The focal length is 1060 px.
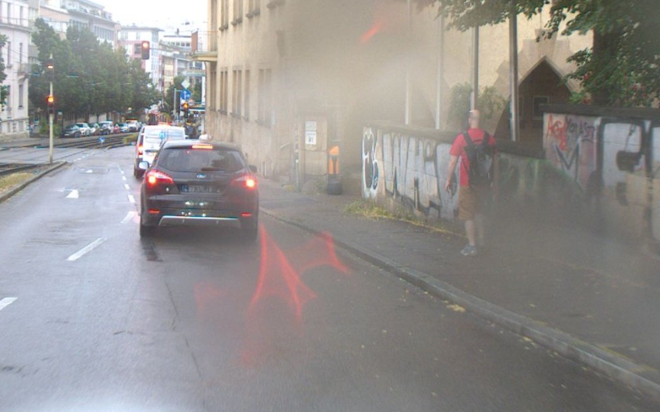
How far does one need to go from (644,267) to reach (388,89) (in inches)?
959

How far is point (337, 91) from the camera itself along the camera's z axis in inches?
1182

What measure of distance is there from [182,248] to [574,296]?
21.2 feet

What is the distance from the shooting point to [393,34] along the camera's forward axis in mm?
31300

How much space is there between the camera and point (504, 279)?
12.0 m

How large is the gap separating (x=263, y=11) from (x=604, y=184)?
2646 cm

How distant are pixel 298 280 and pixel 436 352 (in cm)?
433

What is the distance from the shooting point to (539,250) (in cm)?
1380

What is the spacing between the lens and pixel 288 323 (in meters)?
9.76

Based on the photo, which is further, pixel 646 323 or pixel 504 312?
pixel 504 312

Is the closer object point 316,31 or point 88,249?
point 88,249

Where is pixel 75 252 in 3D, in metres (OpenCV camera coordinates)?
(-3.56, 0.63, 14.72)

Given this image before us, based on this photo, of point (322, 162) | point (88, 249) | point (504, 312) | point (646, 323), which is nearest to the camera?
point (646, 323)

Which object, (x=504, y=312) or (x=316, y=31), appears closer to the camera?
(x=504, y=312)

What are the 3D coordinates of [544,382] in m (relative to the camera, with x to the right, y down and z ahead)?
(1.48, 1.15, 7.59)

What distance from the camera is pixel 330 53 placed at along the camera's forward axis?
3008 cm

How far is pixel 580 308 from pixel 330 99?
2001 centimetres

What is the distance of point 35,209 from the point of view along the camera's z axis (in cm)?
2251

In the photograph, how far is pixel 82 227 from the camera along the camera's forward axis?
18.7m

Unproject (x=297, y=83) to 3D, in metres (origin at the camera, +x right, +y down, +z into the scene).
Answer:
(-0.90, -3.19, 28.97)

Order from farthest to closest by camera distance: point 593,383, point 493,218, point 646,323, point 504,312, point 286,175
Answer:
point 286,175, point 493,218, point 504,312, point 646,323, point 593,383

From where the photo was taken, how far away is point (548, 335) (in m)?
8.89

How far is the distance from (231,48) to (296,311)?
124 feet
